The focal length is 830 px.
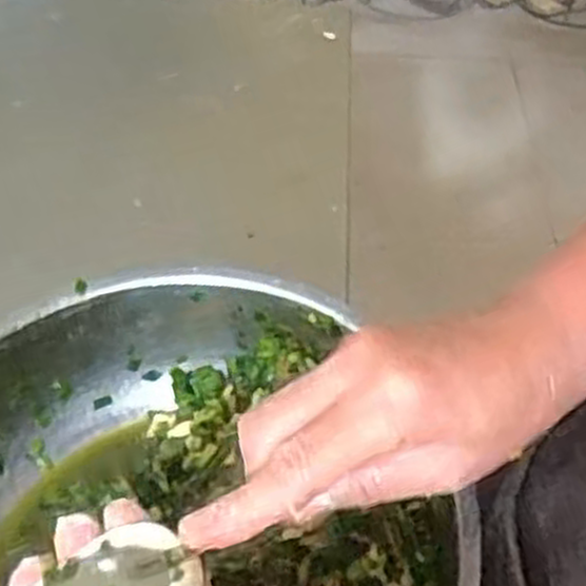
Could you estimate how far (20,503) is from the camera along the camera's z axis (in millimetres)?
453

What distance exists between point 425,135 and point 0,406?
141.6 centimetres

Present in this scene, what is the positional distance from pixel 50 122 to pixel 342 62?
0.237 m

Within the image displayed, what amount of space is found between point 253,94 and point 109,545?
434 mm

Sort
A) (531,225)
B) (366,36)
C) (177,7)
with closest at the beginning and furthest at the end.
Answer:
(177,7)
(531,225)
(366,36)

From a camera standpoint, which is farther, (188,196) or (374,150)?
(374,150)

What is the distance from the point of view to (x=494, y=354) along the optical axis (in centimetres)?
30.6

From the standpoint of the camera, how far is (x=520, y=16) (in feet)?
6.443

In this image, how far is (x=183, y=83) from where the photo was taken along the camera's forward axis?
2.193ft

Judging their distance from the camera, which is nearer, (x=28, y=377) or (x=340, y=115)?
(x=28, y=377)

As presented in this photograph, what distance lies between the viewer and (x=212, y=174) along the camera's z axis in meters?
0.601

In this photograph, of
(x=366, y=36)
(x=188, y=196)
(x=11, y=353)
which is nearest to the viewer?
(x=11, y=353)

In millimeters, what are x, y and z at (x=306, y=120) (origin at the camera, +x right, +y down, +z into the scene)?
(10, -134, 640)

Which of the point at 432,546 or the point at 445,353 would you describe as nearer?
the point at 445,353

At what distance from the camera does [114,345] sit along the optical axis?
0.462 meters

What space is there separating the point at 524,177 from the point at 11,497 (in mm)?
1417

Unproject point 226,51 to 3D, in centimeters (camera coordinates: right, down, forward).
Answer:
(-5.6, -20.3, 69.3)

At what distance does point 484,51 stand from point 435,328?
68.92 inches

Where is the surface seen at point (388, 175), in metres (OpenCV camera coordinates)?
(0.189, -0.233, 1.632)

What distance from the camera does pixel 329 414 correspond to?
0.300 m

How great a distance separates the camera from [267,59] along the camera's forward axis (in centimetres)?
69.0

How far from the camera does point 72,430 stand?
0.468m

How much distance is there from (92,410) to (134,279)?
77 mm
